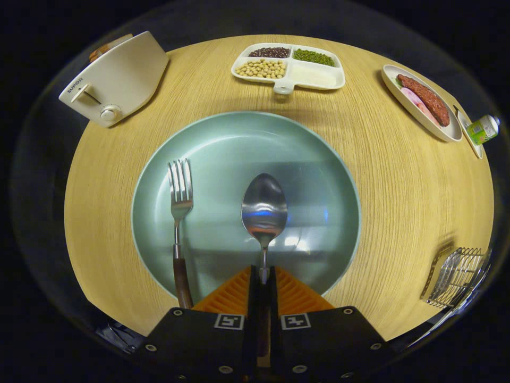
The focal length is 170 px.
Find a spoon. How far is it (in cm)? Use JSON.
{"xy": [264, 210], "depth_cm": 14.3}
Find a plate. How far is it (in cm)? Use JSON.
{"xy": [217, 138], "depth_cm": 15.9}
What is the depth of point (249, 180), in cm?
15.9
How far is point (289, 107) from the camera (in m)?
0.178
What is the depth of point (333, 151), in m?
0.134
